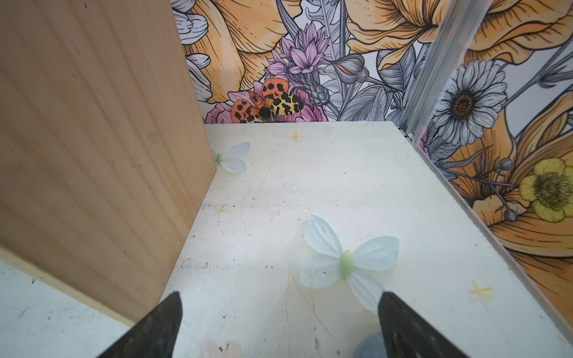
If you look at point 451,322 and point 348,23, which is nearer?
point 451,322

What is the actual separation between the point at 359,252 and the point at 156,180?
0.692 ft

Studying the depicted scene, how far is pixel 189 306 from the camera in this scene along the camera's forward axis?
183mm

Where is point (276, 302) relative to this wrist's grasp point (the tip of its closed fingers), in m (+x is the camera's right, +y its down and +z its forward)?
(-0.004, 0.047, 0.092)

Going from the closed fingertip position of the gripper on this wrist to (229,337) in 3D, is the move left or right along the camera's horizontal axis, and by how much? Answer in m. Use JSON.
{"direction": "left", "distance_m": 0.042}

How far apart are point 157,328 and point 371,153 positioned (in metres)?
0.349

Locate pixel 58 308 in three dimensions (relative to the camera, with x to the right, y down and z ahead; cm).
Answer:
(-20.5, 10.1, 18.4)

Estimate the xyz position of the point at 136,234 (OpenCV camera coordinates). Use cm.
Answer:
(-11.0, 3.2, 15.2)

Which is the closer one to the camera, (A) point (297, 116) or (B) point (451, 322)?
(B) point (451, 322)

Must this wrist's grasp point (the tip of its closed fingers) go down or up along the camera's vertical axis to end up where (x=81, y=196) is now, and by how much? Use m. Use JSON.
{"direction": "up", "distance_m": 0.047}

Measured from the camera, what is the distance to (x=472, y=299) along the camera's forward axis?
188 millimetres

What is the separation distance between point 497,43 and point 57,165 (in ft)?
1.596

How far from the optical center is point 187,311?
18.0cm

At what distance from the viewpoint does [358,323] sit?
0.572 feet

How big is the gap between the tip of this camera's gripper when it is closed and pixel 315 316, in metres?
0.105

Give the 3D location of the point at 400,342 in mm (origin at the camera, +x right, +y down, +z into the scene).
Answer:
(47, 56, 78)

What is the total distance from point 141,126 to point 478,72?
0.454 m

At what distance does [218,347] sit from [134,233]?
10.8 cm

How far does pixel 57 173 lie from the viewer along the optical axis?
0.099 meters

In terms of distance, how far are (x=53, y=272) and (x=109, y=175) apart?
55mm

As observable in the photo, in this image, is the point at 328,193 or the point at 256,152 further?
the point at 256,152

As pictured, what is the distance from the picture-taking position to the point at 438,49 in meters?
0.347

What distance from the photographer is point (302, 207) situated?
0.263 m

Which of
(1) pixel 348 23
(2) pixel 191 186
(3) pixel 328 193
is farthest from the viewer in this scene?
(1) pixel 348 23

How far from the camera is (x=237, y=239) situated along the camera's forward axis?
22.9 centimetres

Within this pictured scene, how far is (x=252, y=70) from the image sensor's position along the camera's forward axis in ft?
1.235

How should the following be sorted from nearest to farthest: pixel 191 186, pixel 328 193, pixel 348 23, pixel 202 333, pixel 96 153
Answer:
pixel 96 153 < pixel 202 333 < pixel 191 186 < pixel 328 193 < pixel 348 23
